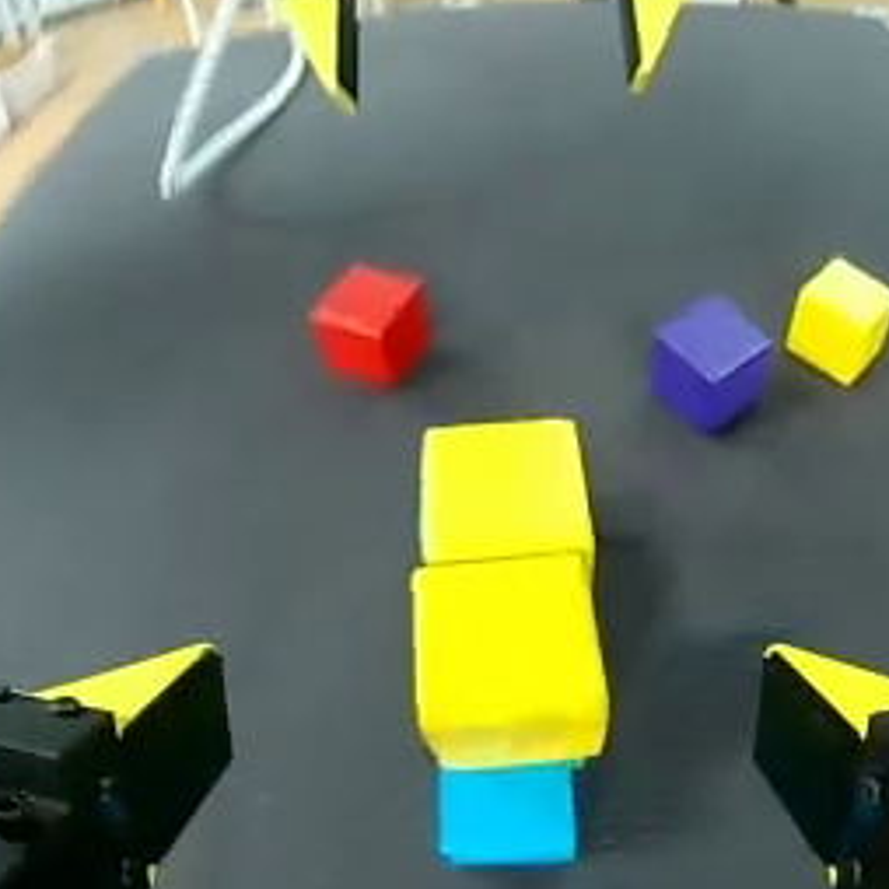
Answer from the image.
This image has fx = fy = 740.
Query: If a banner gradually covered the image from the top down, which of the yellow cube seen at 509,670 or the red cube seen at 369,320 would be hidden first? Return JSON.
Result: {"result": "the red cube"}
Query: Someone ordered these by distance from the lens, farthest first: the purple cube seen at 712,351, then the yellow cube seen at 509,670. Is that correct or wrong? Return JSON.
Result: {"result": "correct"}
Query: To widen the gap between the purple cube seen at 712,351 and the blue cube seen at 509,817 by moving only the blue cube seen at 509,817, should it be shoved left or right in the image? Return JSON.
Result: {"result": "left"}
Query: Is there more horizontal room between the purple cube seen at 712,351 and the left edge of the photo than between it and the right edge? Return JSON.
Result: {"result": "yes"}
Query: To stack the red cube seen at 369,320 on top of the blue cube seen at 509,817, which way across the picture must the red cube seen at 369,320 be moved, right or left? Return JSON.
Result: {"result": "right"}
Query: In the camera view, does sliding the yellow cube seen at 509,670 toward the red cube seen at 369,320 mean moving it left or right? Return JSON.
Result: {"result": "left"}
